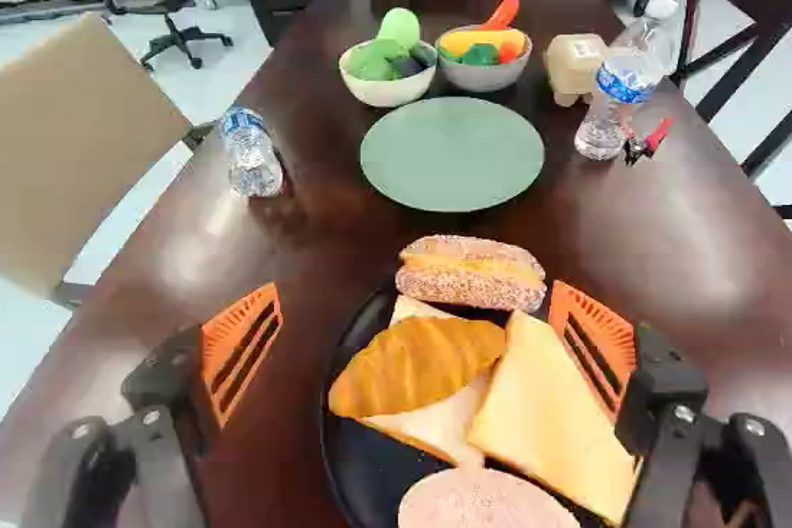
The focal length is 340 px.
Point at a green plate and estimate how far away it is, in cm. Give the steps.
Pixel: (452, 155)
Endpoints: (361, 155), (544, 155)
Apparent span = 544 − 361 = 183 px
Real span ≈ 24.9 cm
Distance = focal length × real span / apparent span = 340 × 24.9 / 183 = 46.3 cm
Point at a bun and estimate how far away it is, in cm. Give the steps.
Pixel: (472, 273)
Endpoints: (400, 264), (544, 280)
Apparent span = √((544 − 400)² + (280 − 264)²) = 145 px
Real span ≈ 13.1 cm
Distance = focal length × real span / apparent span = 340 × 13.1 / 145 = 30.7 cm
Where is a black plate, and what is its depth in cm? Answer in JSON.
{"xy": [374, 484], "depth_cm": 24.3}
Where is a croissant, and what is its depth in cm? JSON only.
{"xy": [419, 367], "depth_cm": 24.4}
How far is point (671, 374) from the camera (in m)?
0.099
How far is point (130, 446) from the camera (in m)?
0.100
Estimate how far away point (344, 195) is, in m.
0.449
